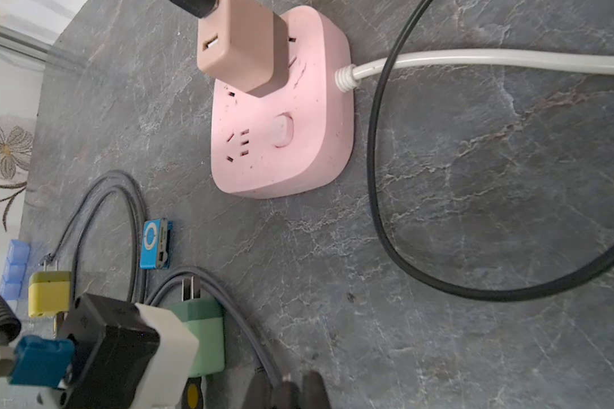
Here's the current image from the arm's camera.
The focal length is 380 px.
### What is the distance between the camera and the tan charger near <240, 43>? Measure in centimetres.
The camera sees the tan charger near <240, 43> at a depth of 19.1 cm.

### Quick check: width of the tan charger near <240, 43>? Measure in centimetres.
Width-wise, the tan charger near <240, 43> comes in at 5.1 cm.

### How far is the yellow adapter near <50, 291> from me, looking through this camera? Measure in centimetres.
In this image, the depth of the yellow adapter near <50, 291> is roughly 45.1 cm.

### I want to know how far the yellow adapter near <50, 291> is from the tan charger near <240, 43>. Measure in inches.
From the yellow adapter near <50, 291> to the tan charger near <240, 43> it is 16.0 in.

